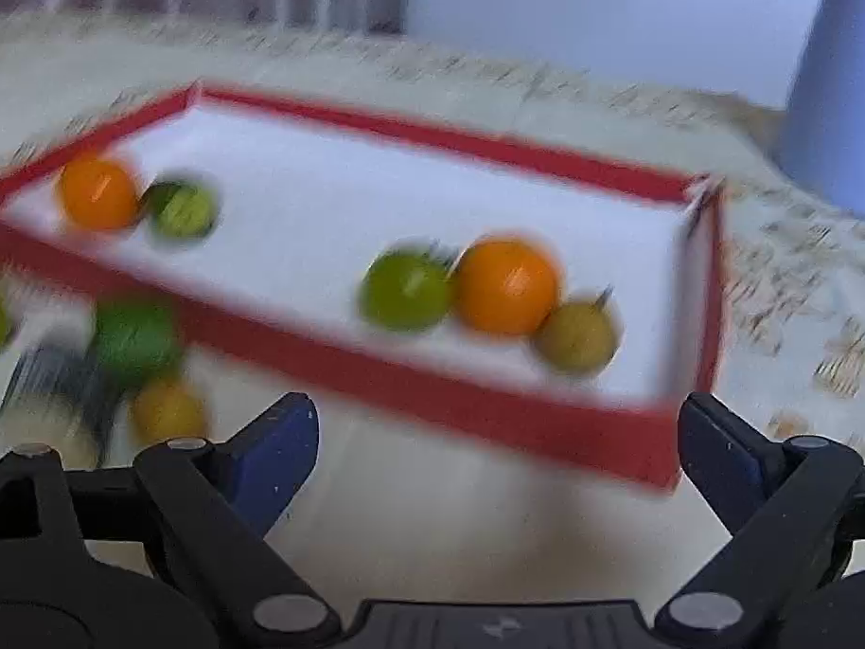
Q: If x were measured rightward from the left edge, which of the small round brown fruit seen at 576,341 and the image centre would have the higher x, the centre or the object?
A: the object
Q: Were this image turned on its side clockwise, would the small round brown fruit seen at 576,341 be shown below or above the green fruit seen at 408,285?
A: below
